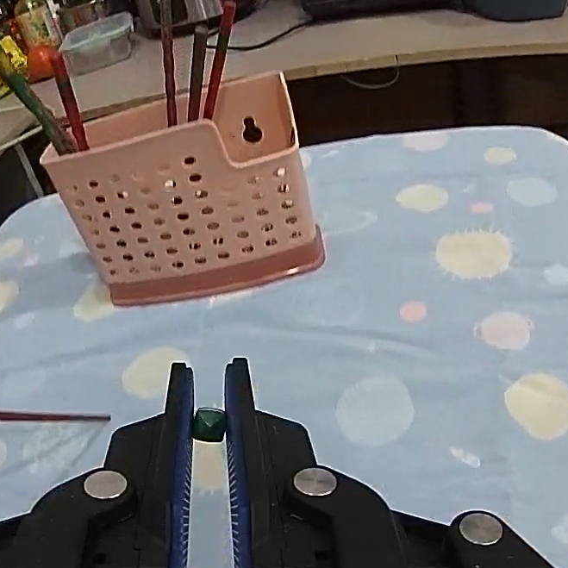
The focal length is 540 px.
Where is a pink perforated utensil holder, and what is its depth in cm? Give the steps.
Location: (186, 211)
Opposite edges: (77, 228), (303, 166)
Size in pixels = √((303 − 77)² + (228 − 166)²) = 234 px
True size ≈ 18.1 cm
Distance = focal length × true size / size in pixels = 540 × 18.1 / 234 = 41.8 cm
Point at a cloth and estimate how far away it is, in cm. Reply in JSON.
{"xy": [488, 344], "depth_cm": 31.0}
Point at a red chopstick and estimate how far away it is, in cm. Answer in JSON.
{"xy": [229, 9], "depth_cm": 31.4}
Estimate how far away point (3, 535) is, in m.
0.065
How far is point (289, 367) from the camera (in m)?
0.349
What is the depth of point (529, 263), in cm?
35.1
